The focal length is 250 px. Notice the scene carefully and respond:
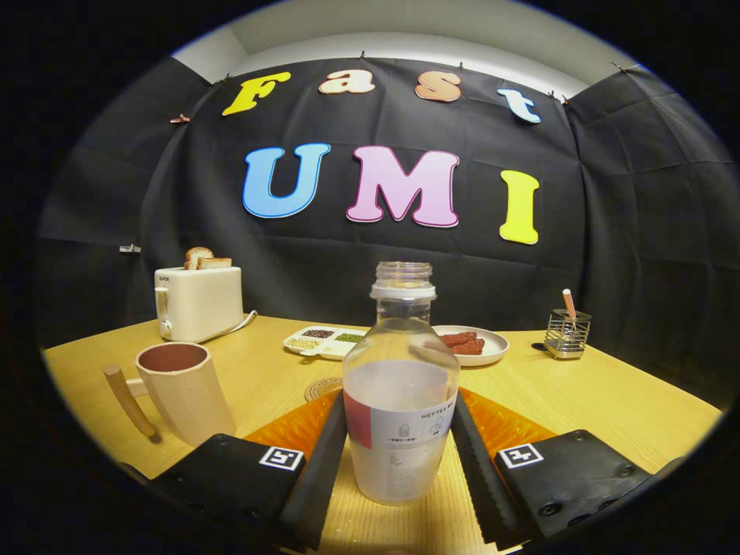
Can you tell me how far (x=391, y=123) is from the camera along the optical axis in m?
0.71

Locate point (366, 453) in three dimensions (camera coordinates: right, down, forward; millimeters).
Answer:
(-6, 105, 101)

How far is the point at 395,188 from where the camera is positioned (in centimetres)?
71.4

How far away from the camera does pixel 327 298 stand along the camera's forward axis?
2.400 feet

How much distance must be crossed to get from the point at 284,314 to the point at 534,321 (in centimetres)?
80.8

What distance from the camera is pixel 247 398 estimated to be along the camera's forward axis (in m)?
0.24

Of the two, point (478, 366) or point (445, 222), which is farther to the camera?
point (445, 222)

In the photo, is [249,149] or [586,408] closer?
[586,408]

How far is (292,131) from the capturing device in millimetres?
730

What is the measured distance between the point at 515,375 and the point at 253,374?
1.288ft

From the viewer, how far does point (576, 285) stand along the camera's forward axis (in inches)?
27.15

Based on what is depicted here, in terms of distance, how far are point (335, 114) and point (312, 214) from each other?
454 millimetres

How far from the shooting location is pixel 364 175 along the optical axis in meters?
0.72

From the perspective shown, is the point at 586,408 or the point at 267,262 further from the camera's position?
the point at 267,262

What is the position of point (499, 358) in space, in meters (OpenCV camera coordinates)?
(0.230, 0.168, 0.390)

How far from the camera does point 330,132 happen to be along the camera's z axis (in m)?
0.72

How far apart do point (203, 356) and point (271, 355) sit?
222mm
